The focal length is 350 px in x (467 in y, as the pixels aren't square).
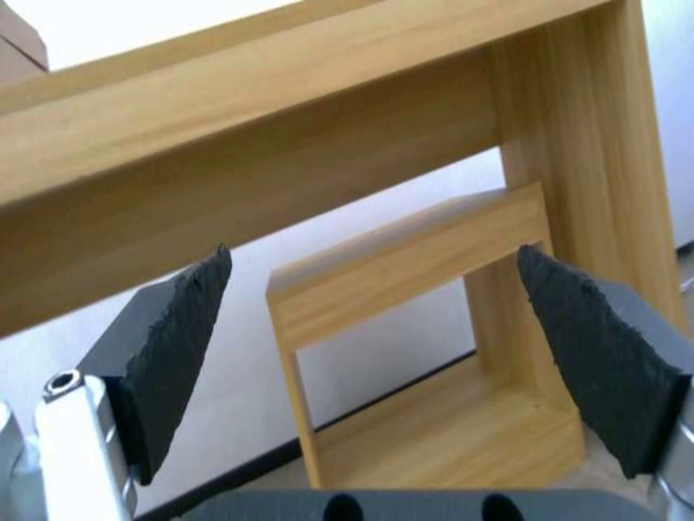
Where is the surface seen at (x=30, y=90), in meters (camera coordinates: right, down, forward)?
(-0.373, -0.149, 0.408)

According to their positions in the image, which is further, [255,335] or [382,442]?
[255,335]

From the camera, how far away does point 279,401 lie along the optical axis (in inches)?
45.87

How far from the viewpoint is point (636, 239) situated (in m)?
0.632

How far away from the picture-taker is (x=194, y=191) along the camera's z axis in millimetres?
770

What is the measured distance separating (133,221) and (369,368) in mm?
794

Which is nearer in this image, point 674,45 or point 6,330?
point 6,330

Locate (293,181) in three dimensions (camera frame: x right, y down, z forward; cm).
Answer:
(-12.6, -13.7, 81.0)

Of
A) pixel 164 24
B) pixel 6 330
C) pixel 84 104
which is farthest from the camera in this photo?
pixel 164 24

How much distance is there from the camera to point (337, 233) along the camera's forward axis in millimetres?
1165

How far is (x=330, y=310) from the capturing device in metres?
0.633

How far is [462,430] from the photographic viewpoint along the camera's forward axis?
0.824 m

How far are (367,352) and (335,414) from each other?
0.193 m

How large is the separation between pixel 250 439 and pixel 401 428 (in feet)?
1.768

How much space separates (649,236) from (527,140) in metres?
0.293

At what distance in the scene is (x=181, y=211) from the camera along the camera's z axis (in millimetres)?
768

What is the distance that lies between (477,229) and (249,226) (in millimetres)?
487

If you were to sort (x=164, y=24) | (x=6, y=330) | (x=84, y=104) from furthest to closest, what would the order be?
(x=164, y=24), (x=6, y=330), (x=84, y=104)

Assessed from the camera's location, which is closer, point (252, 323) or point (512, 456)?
point (512, 456)

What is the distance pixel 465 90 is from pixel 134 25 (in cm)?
103.7

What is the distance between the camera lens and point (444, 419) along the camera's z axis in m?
0.876

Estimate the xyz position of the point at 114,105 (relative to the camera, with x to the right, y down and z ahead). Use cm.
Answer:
(-28.4, -14.1, 42.2)

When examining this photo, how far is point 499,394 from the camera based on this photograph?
890mm
